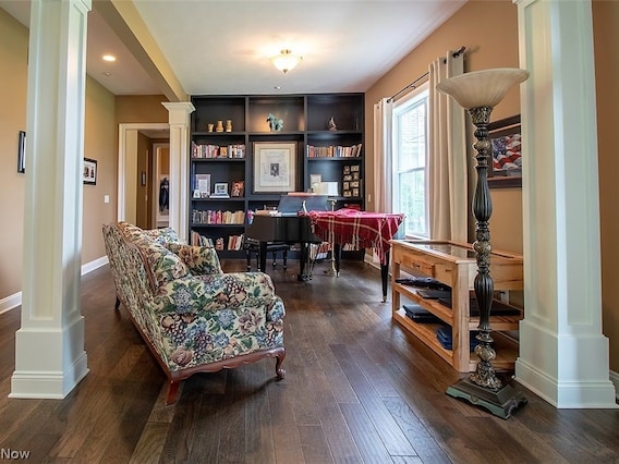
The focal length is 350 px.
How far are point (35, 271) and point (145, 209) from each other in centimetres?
661

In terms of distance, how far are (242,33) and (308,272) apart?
9.73ft

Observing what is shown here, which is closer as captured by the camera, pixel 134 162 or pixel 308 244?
pixel 308 244

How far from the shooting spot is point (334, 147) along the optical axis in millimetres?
6069

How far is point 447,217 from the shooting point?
3290 mm

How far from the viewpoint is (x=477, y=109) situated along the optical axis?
175 cm

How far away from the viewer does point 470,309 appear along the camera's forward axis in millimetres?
2216

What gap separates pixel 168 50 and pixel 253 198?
256 centimetres

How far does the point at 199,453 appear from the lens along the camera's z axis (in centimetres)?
135

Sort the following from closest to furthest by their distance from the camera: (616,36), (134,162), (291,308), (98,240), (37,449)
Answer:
(37,449)
(616,36)
(291,308)
(98,240)
(134,162)

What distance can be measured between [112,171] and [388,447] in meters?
5.76

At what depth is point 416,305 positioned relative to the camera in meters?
2.92

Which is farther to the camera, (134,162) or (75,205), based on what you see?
(134,162)

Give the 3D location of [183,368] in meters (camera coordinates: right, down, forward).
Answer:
(-0.61, 0.66, 1.70)

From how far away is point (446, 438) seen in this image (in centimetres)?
144

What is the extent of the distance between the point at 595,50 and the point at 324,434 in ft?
7.60

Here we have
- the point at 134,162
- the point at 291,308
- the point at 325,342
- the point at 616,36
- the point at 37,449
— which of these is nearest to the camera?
the point at 37,449

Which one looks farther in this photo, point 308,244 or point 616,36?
point 308,244

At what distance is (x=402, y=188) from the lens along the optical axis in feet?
15.6

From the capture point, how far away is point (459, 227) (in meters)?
3.08

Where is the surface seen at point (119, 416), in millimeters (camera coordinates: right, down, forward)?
(-857, 833, 1596)

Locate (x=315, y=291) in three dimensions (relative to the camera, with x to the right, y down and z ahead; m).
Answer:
(0.07, 0.67, 3.98)

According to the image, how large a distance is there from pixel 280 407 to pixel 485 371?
104cm
